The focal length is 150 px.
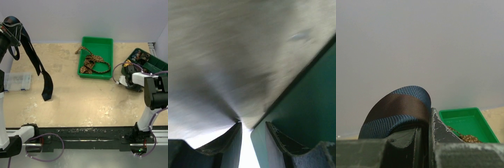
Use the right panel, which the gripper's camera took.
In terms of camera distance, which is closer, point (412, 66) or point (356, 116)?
point (412, 66)

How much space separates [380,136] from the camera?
0.094 metres

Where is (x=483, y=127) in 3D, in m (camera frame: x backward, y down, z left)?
(-0.802, 0.242, -0.350)

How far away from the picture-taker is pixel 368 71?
0.619m

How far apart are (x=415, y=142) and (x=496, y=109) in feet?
3.364

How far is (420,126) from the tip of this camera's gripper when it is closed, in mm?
55

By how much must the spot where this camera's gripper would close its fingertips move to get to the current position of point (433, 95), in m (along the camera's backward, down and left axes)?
(-0.630, 0.036, -0.063)

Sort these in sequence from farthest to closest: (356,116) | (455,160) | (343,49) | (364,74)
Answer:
(356,116) → (364,74) → (343,49) → (455,160)

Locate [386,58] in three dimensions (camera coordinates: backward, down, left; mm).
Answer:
(-604, -98, 129)

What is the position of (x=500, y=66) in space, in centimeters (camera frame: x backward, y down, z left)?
(-76.7, -9.3, -43.2)

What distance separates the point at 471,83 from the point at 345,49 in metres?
0.598

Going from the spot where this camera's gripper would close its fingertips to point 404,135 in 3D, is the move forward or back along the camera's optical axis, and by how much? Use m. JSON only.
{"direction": "back", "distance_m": 0.068}

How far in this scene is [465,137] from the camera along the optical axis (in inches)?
29.67

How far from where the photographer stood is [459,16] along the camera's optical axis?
1.845ft

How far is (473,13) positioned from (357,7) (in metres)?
0.412

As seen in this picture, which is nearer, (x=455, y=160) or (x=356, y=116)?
(x=455, y=160)

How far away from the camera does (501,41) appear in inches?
26.51

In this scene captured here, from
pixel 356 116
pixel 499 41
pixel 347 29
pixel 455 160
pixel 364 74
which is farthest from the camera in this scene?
pixel 356 116

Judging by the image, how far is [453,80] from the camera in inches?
29.37

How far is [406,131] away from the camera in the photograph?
87 mm

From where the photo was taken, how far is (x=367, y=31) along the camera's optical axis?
53.3cm

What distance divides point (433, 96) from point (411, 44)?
0.997ft

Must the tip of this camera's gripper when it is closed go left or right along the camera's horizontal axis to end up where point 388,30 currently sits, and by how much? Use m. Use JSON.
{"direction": "left", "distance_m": 0.117}

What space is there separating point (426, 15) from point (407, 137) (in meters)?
0.537

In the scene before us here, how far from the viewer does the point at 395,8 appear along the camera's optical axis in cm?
50.8

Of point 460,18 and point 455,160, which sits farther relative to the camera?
point 460,18

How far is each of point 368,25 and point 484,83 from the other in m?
0.637
